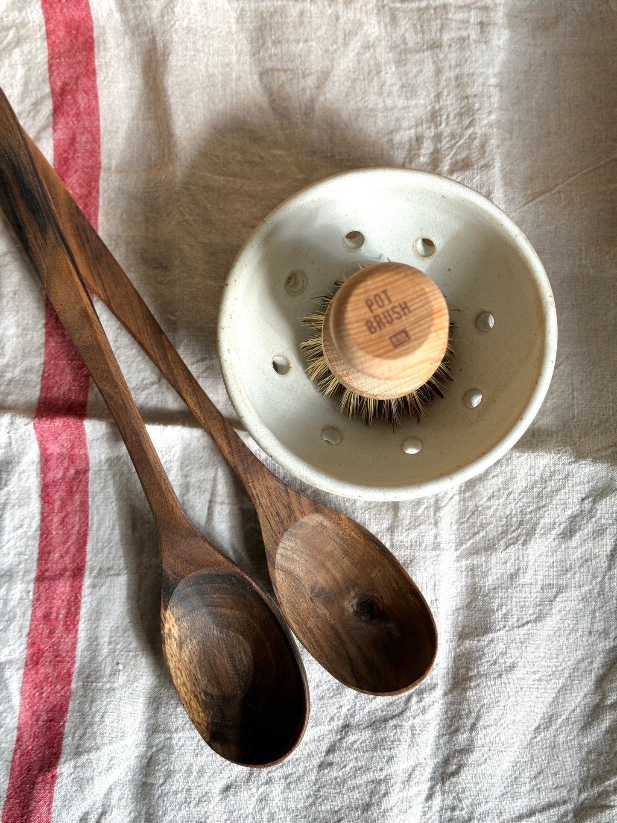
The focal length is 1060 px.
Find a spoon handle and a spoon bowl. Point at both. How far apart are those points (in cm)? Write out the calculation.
Spoon handle: at (146, 327), depth: about 45.8 cm
Spoon bowl: at (234, 668), depth: about 45.6 cm
Offset in the image plane: about 15.2 cm
Depth offset = 45.8 - 45.6 = 0.2 cm
Straight-line distance = sqrt(offset in the image plane^2 + depth offset^2) = sqrt(15.2^2 + 0.2^2) = 15.2 cm
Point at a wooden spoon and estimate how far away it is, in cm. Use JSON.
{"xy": [293, 528], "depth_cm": 45.2}
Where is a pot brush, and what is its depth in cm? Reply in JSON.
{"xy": [381, 344], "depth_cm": 38.0}
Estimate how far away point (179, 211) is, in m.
0.477
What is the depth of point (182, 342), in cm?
47.2
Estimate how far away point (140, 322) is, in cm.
45.8
